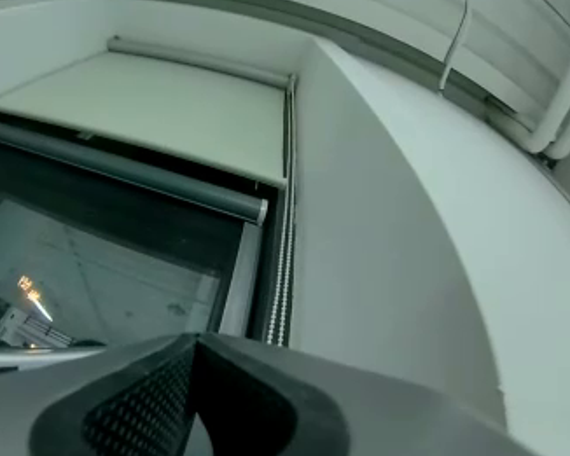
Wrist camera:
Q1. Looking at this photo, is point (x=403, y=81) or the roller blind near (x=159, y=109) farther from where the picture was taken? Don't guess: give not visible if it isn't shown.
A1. point (x=403, y=81)

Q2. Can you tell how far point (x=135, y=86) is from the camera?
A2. 23.2 inches

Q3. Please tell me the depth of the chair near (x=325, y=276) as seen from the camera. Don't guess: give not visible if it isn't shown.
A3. not visible

